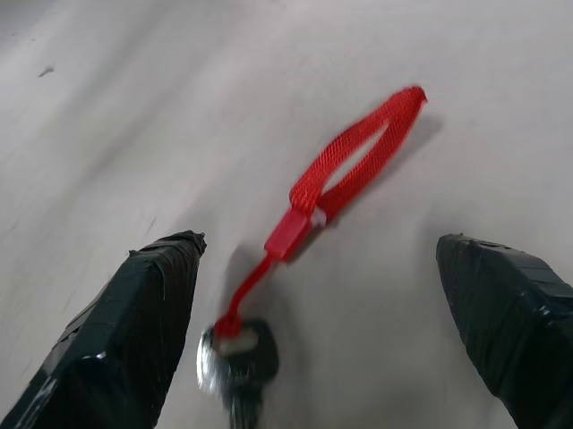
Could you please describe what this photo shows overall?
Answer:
A key with a red strap attached to it lies on a pale, plain surface. Two dark, shiny gripper fingers reach in from the lower left and lower right edges, on either side of it.
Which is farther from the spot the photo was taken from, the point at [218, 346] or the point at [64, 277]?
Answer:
the point at [64, 277]
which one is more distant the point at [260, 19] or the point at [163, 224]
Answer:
the point at [260, 19]
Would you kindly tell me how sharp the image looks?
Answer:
Somewhat soft and blurry
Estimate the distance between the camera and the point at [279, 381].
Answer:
94 millimeters
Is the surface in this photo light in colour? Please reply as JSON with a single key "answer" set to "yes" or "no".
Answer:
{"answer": "yes"}
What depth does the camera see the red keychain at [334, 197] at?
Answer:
112 millimeters
